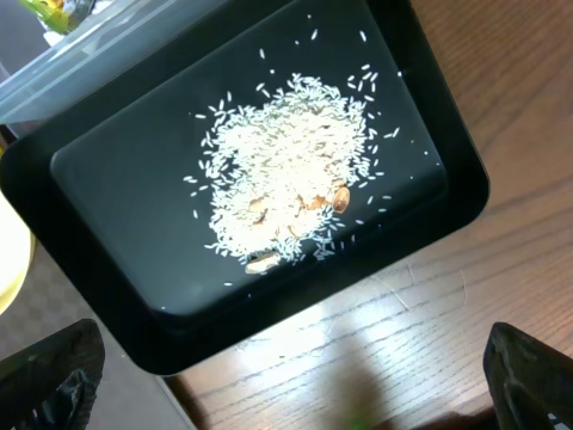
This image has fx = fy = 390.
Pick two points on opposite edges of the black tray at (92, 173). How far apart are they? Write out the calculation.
True span ≈ 27.0 cm
Edges: (59, 262), (436, 67)
Span in pixels = √((436 − 59)² + (262 − 67)²) = 424 px
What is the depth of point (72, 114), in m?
0.256
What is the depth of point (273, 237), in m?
0.288
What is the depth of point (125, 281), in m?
0.298
